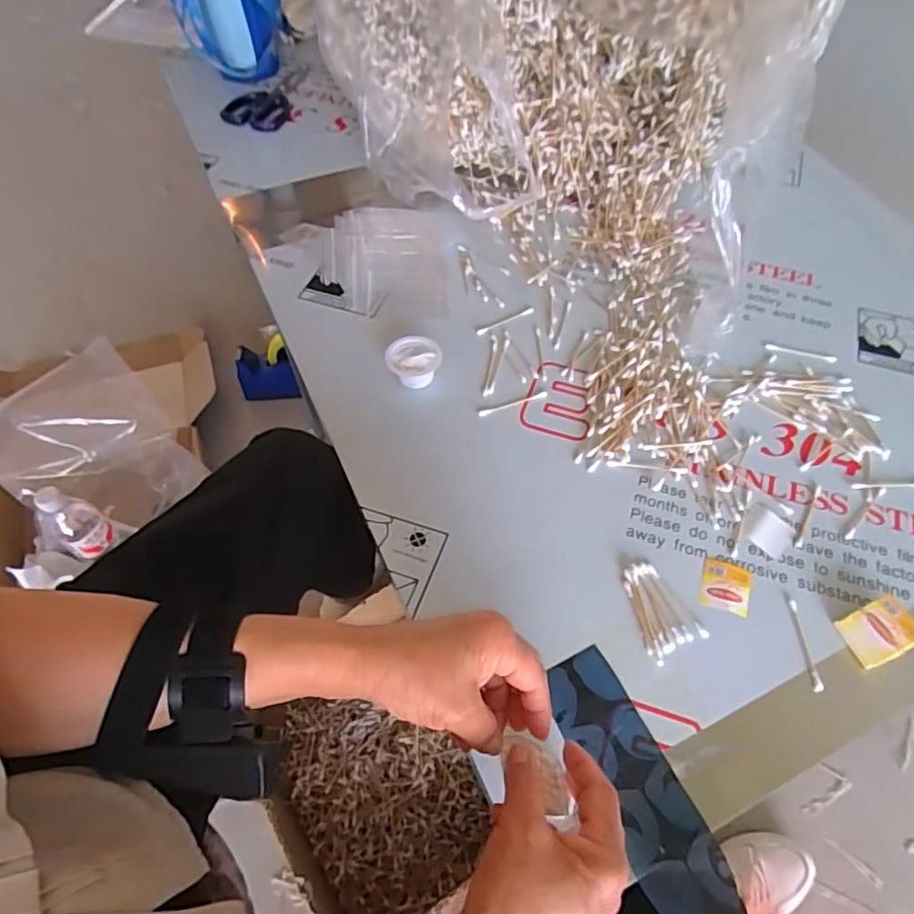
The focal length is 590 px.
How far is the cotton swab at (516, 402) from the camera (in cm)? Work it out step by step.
Endpoints: (477, 415), (546, 392)
Real size ≈ 7.2 cm
Apparent size = √((546 − 477)² + (415 − 392)²) = 73 px
Depth = focal length × real size / apparent size = 590 × 7.2 / 73 = 58.2 cm
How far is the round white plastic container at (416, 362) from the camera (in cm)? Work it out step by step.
Endpoints: (384, 359), (442, 359)
Real size ≈ 5.9 cm
Apparent size = 442 − 384 = 58 px
Depth = focal length × real size / apparent size = 590 × 5.9 / 58 = 60.0 cm
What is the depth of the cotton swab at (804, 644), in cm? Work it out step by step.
Endpoints: (786, 595), (820, 694)
Real size ≈ 8.3 cm
Apparent size = √((820 − 786)² + (694 − 595)²) = 105 px
Depth = focal length × real size / apparent size = 590 × 8.3 / 105 = 46.6 cm
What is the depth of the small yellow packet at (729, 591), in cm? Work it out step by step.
Endpoints: (730, 560), (721, 611)
Real size ≈ 4.4 cm
Apparent size = √((730 − 721)² + (611 − 560)²) = 52 px
Depth = focal length × real size / apparent size = 590 × 4.4 / 52 = 49.9 cm
